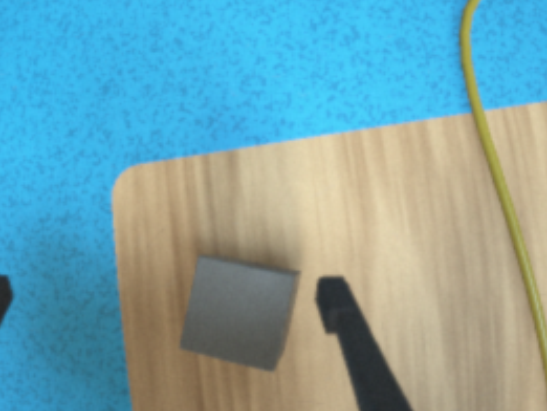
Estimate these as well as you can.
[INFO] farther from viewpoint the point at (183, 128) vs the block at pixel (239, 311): point at (183, 128)
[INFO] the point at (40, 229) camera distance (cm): 21.7
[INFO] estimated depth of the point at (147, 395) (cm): 20.2
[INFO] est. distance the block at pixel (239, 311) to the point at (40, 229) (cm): 11.8
